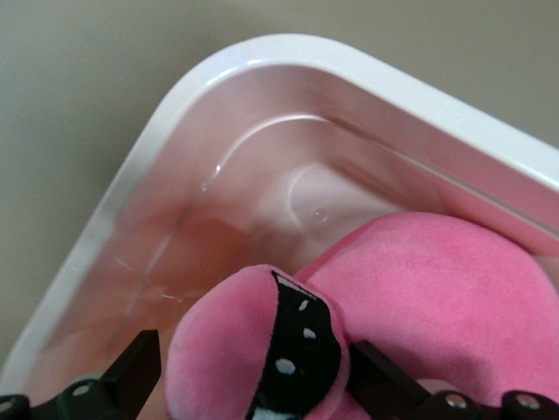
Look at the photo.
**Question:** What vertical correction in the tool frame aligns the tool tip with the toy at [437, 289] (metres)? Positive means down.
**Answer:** -0.028

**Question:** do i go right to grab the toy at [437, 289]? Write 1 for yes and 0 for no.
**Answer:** 1

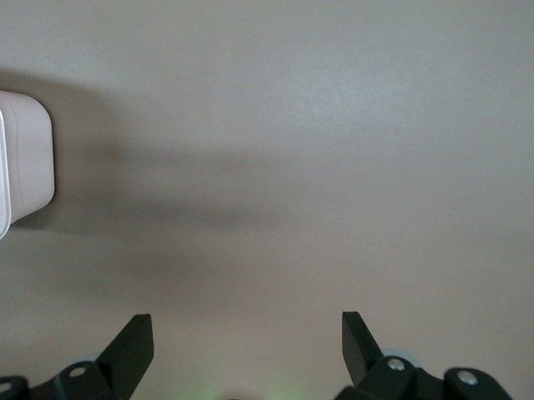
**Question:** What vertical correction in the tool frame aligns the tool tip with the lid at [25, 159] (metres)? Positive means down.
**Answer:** -0.085

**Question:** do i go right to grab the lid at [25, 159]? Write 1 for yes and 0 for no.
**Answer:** 0

